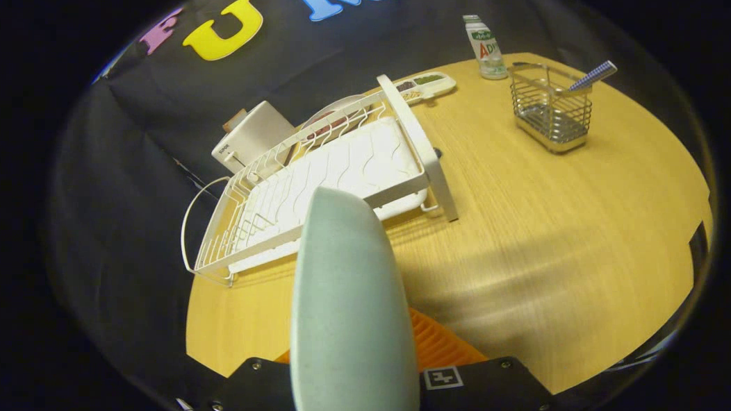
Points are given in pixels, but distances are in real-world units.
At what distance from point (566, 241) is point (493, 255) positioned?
7.3 cm

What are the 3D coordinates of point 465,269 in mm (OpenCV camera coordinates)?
(87, 63, 176)

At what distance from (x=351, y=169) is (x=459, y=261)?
0.221 m

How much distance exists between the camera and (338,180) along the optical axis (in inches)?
13.25

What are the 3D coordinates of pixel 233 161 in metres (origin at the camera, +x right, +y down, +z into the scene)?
(-0.293, -0.116, 0.435)

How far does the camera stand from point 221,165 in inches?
33.21

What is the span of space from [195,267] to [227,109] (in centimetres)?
70.0

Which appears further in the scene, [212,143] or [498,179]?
[212,143]

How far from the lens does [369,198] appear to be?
0.645ft

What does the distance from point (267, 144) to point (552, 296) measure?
55.4 centimetres

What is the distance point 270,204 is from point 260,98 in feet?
1.829

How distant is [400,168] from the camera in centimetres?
28.7

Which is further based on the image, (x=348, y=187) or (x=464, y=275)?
(x=348, y=187)

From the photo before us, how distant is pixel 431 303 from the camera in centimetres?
17.0

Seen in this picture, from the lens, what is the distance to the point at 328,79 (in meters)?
0.666

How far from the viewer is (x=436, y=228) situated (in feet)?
0.728

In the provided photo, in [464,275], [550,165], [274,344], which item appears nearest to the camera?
[464,275]

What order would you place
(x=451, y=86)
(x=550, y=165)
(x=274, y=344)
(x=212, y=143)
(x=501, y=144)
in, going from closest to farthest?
(x=550, y=165)
(x=274, y=344)
(x=501, y=144)
(x=451, y=86)
(x=212, y=143)

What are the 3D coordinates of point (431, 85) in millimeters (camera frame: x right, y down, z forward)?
(144, -322, 442)

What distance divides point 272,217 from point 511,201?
0.353 m

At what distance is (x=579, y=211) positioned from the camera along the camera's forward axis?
0.144 m

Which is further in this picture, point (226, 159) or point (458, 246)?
point (226, 159)

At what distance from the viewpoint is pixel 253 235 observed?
375mm
